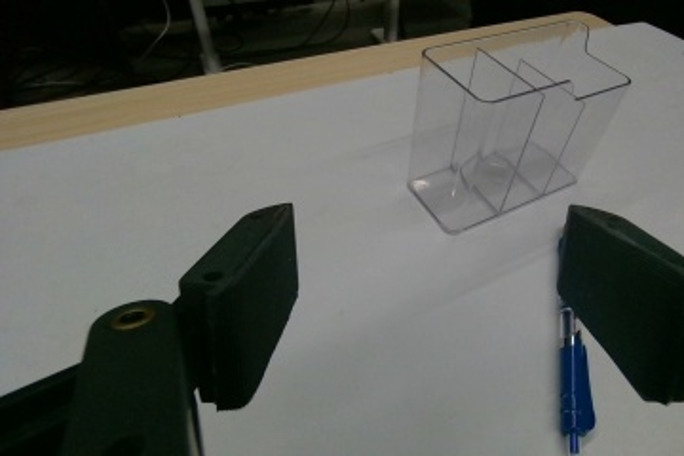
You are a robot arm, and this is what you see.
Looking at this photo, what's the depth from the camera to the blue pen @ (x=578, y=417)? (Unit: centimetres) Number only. 19.5
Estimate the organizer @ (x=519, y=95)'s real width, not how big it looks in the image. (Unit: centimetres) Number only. 13.3
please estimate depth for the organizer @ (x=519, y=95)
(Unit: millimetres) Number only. 209
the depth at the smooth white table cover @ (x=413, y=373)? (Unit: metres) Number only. 0.211
